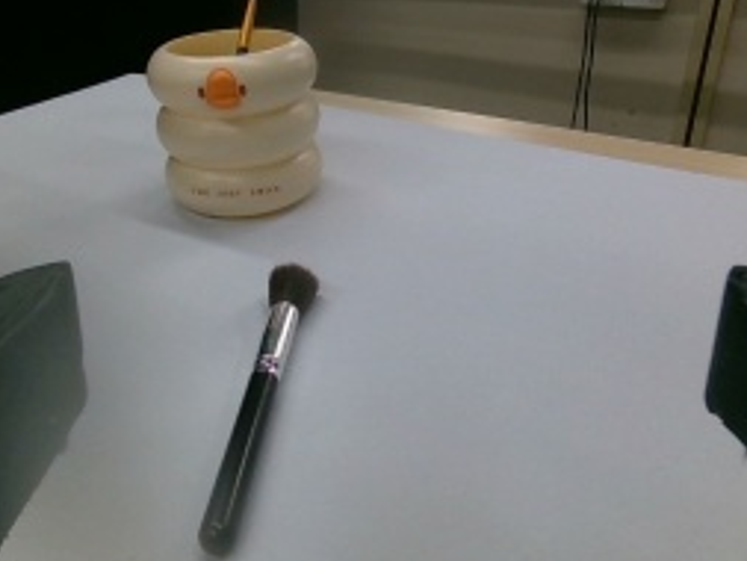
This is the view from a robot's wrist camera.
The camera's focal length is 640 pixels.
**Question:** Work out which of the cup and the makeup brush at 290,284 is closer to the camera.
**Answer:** The makeup brush sits closer.

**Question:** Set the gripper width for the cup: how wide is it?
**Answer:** Close to 9.5 cm.

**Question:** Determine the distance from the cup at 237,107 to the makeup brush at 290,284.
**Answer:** Roughly 11.2 cm.

